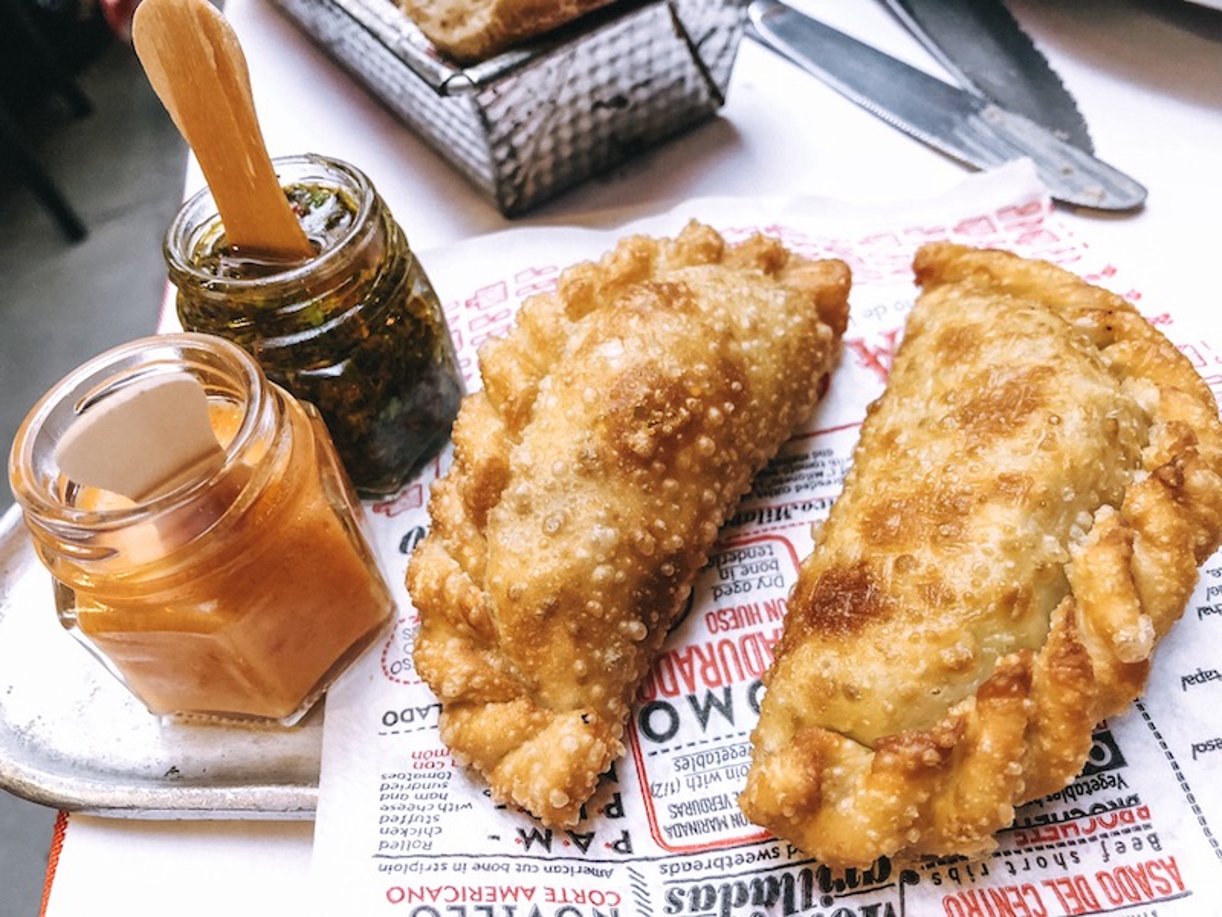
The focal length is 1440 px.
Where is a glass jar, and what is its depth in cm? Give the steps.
Pixel: (208, 546)
Endpoints: (74, 372), (321, 693)
Size in the image = √((321 - 74)² + (693 - 372)²) = 405 px
Physical size ≈ 6.3 cm
Depth = focal length · physical size / size in the image = 1440 · 6.3 / 405 = 22.4 cm
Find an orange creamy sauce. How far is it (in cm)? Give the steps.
Pixel: (240, 601)
Endpoints: (103, 653), (365, 552)
Size in the image = √((365 - 103)² + (653 - 552)²) = 281 px
Physical size ≈ 4.4 cm
Depth = focal length · physical size / size in the image = 1440 · 4.4 / 281 = 22.5 cm
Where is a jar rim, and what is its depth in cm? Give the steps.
Pixel: (106, 384)
Endpoints: (11, 485), (249, 356)
Size in the image = √((249 - 11)² + (485 - 356)²) = 271 px
Physical size ≈ 4.2 cm
Depth = focal length · physical size / size in the image = 1440 · 4.2 / 271 = 22.3 cm
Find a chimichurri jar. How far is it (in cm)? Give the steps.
Pixel: (330, 317)
Endpoints: (205, 188), (437, 448)
Size in the image = √((437 - 205)² + (448 - 188)²) = 348 px
Physical size ≈ 6.0 cm
Depth = focal length · physical size / size in the image = 1440 · 6.0 / 348 = 24.8 cm
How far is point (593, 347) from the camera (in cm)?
24.0
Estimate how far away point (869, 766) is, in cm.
20.8
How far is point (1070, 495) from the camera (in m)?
0.21
